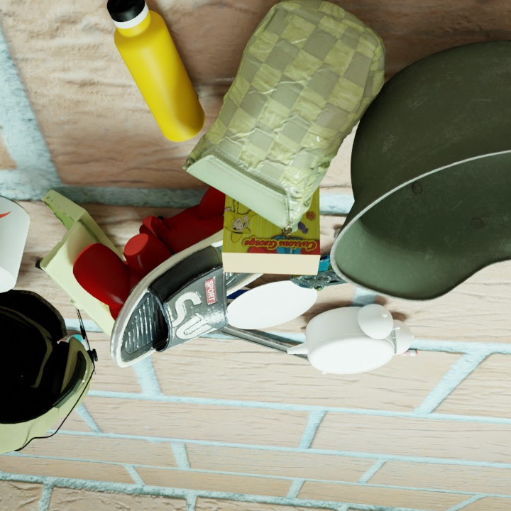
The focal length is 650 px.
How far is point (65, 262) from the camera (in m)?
0.76
